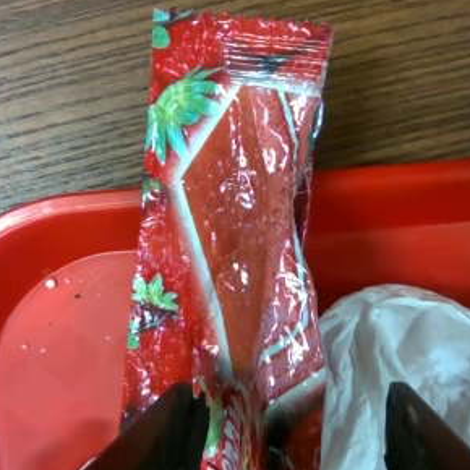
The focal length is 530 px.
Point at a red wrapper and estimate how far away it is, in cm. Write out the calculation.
Location: (224, 334)
Opposite edges: (138, 256), (306, 269)
Span in pixels = sqrt((306 - 138)^2 + (269 - 256)^2) = 169 px
True span ≈ 2.8 cm
Distance = focal length * true span / span in pixels = 530 * 2.8 / 169 = 8.8 cm
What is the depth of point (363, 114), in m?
0.12
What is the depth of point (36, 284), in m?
0.12
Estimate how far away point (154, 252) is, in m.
0.09
